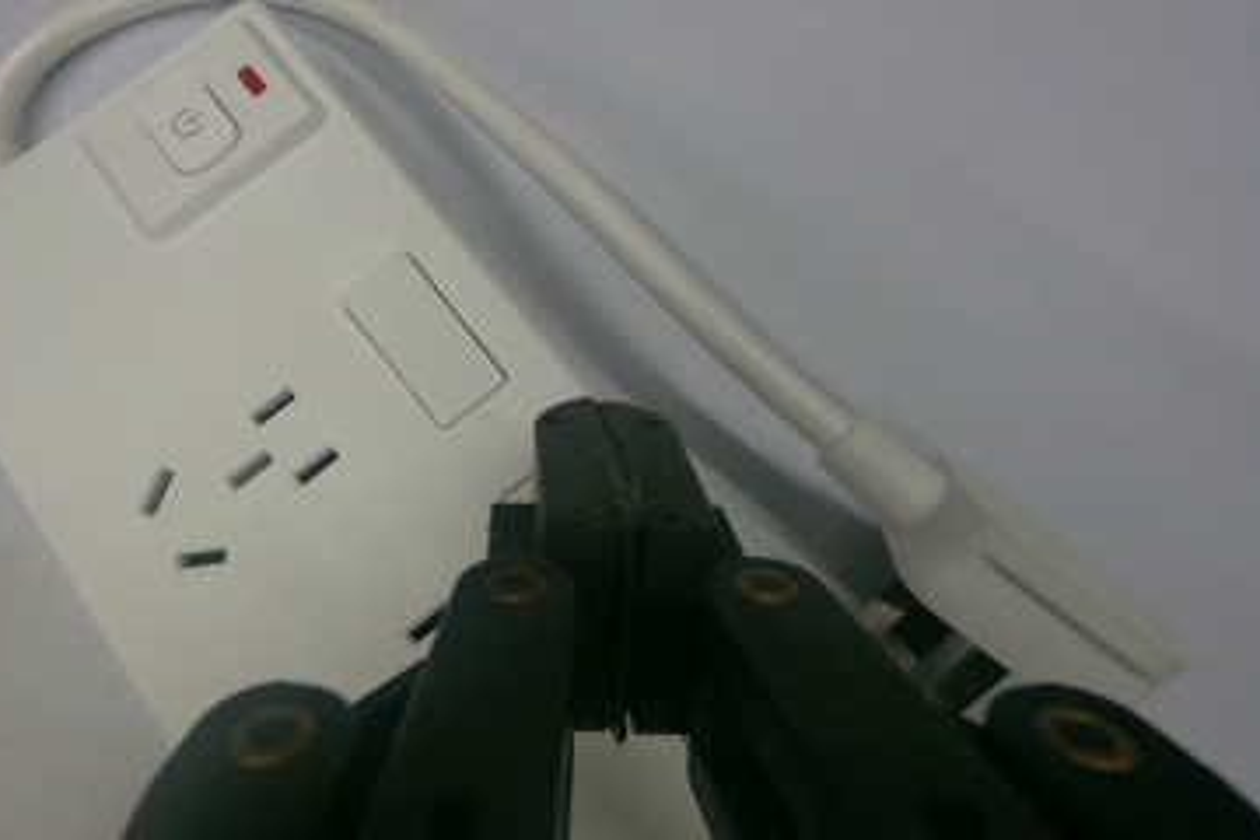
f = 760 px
(1) Work out which of the white plug and the strip is closer to the camera.
Solution: It's the white plug.
(2) Determine whether the strip is narrower than 0.05 meters. Return a boolean.
Solution: False
(3) So how far is the strip near (x=120, y=351) from the white plug near (x=1016, y=586)?
Solution: 0.139 meters or so.
